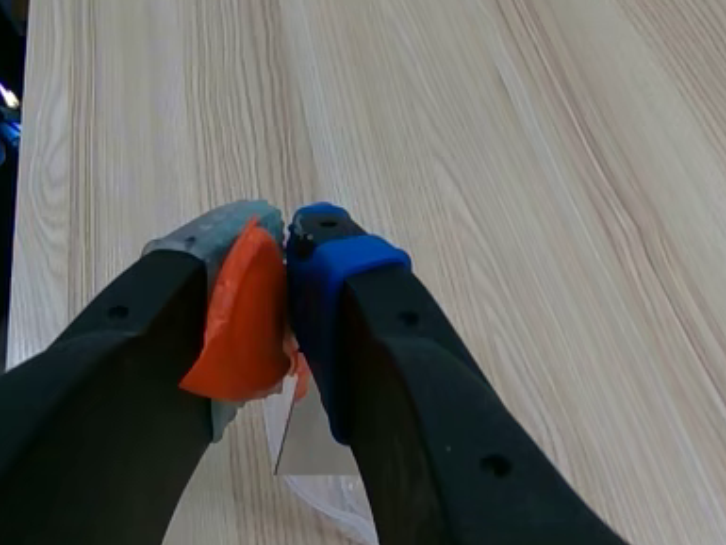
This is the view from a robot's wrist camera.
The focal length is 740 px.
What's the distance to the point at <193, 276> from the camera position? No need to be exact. approx. 10 cm
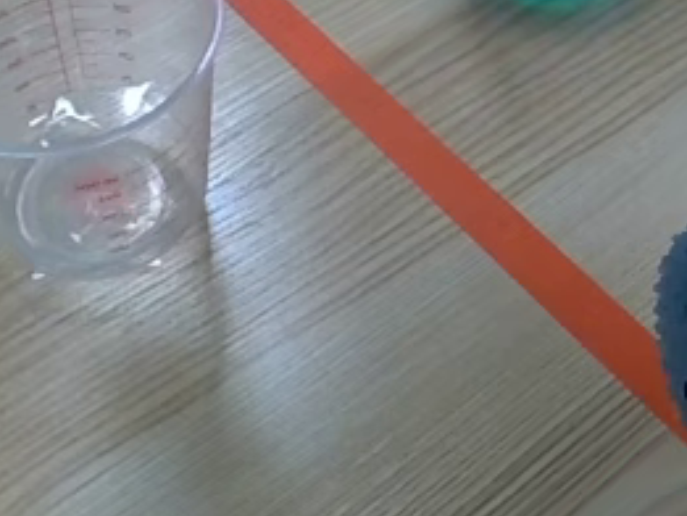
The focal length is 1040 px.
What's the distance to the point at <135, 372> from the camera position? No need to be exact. approx. 31 cm
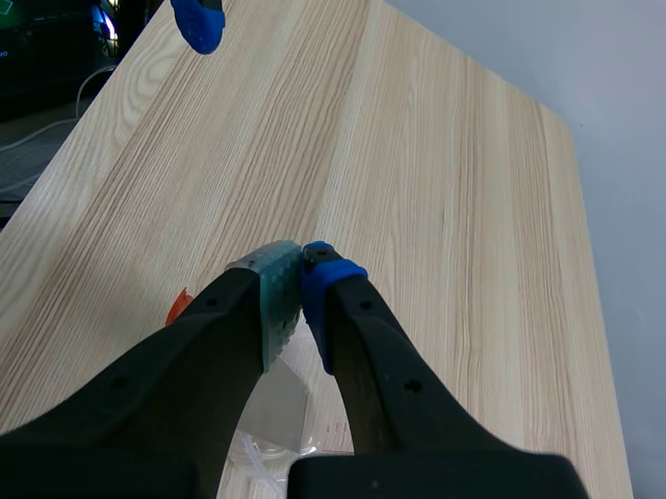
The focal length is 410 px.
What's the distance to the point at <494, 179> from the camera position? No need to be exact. approx. 52 cm
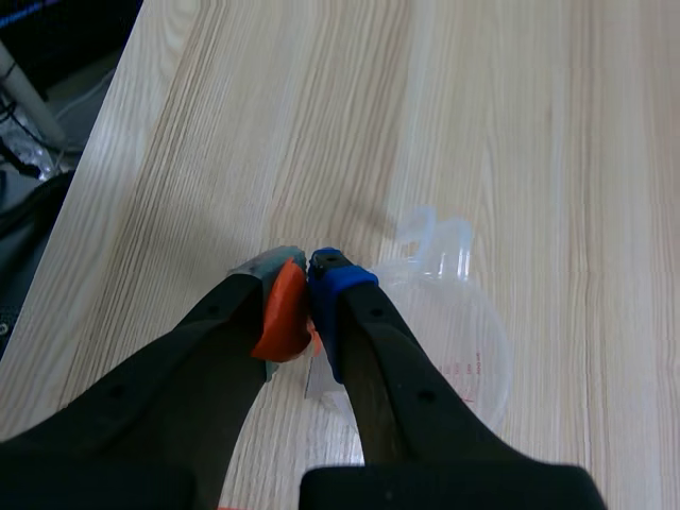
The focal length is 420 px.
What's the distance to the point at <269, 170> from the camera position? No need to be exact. approx. 29 cm
